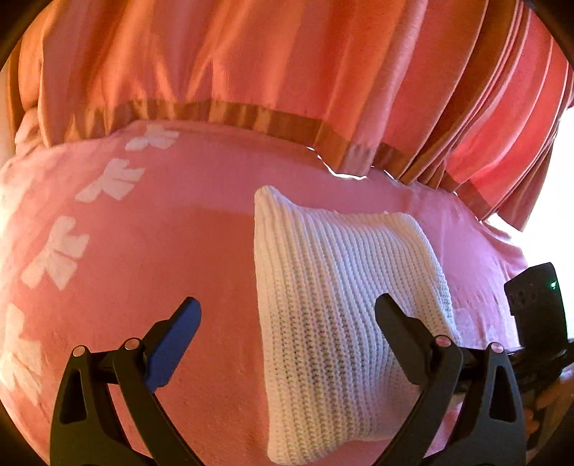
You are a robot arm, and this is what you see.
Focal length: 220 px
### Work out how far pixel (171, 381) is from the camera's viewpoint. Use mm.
136

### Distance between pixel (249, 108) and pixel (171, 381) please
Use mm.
453

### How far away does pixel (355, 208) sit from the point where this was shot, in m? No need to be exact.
0.37

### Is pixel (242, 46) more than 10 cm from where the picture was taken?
yes

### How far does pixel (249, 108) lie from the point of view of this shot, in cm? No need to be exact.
39

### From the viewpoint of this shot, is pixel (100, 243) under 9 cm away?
no

